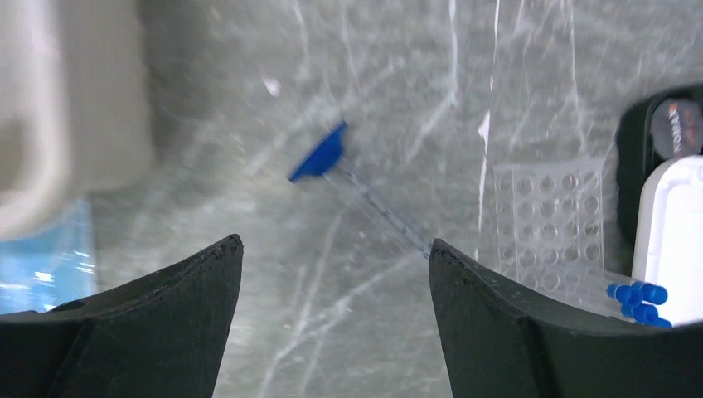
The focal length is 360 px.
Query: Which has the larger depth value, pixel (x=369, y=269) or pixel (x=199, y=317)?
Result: pixel (x=369, y=269)
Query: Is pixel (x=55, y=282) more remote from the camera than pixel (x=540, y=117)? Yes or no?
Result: no
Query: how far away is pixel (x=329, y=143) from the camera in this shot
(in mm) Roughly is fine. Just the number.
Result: 267
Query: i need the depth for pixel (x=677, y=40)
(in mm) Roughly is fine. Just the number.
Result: 319
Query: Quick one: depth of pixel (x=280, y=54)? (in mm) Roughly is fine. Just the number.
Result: 277
